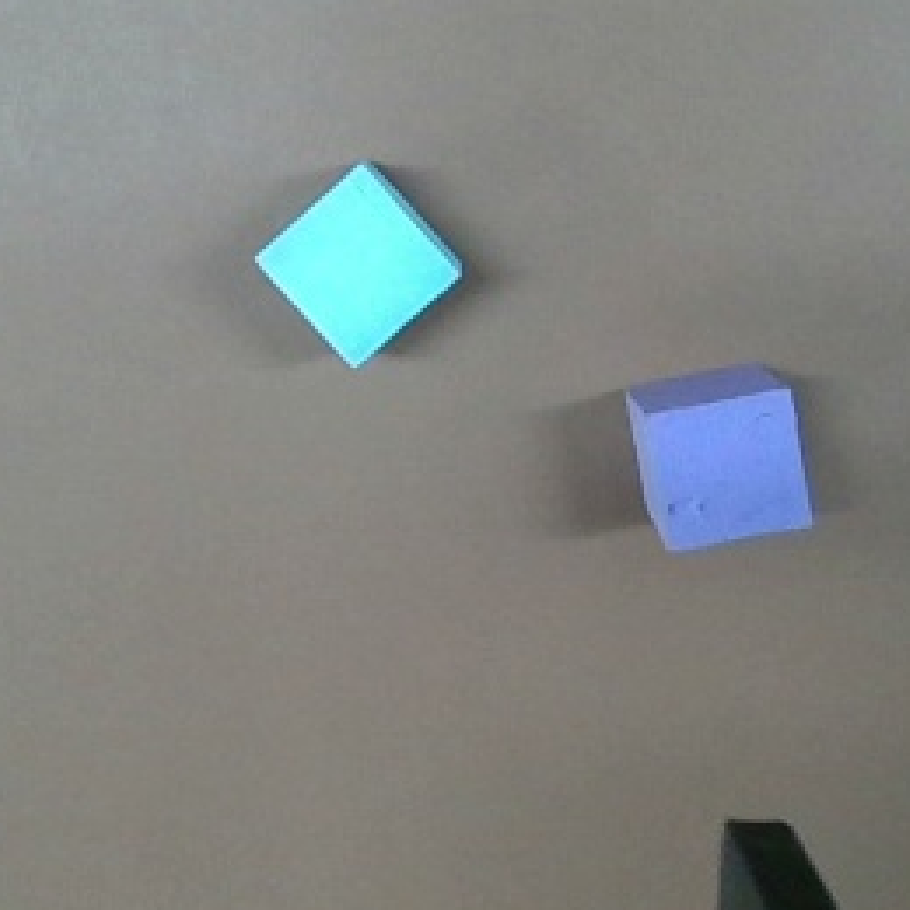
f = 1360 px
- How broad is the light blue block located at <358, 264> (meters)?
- Around 0.064 meters, I'd say.
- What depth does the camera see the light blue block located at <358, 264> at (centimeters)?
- The light blue block located at <358, 264> sits about 54.9 centimeters away.
